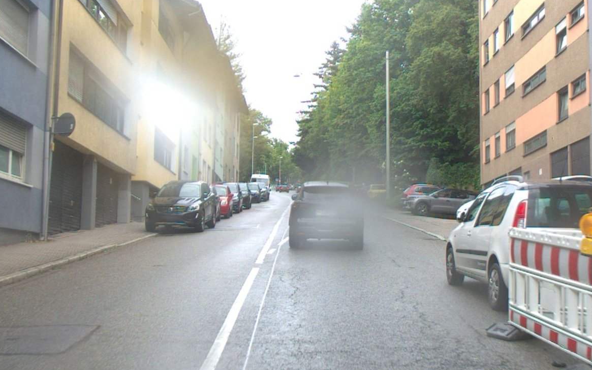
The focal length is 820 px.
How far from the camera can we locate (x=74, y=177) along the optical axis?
1000 inches

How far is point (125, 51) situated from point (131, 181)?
4748 millimetres

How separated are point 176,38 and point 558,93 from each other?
64.0 feet

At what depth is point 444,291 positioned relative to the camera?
11889mm

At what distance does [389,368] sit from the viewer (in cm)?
692

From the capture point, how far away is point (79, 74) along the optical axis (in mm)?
24839

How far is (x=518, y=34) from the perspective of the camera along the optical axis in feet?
130

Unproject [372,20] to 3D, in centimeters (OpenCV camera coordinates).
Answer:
(698, -1430, 7436)

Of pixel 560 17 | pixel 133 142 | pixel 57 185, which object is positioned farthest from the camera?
pixel 560 17

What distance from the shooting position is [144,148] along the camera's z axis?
113ft

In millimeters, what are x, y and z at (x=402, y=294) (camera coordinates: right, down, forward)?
(1518, 1474, 11632)

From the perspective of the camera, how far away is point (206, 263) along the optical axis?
15.9 metres

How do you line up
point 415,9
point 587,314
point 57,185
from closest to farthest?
point 587,314
point 57,185
point 415,9

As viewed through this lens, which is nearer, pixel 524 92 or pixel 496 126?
pixel 524 92

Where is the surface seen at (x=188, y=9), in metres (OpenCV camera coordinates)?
(-5.86, -9.14, 45.18)

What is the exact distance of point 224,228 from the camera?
94.5ft

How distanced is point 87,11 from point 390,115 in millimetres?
35287

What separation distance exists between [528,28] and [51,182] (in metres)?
26.3

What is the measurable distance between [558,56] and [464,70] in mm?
20167

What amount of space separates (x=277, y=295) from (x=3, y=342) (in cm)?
428

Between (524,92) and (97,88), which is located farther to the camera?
(524,92)

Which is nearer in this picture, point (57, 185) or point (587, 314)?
point (587, 314)

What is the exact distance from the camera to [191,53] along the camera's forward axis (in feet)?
157
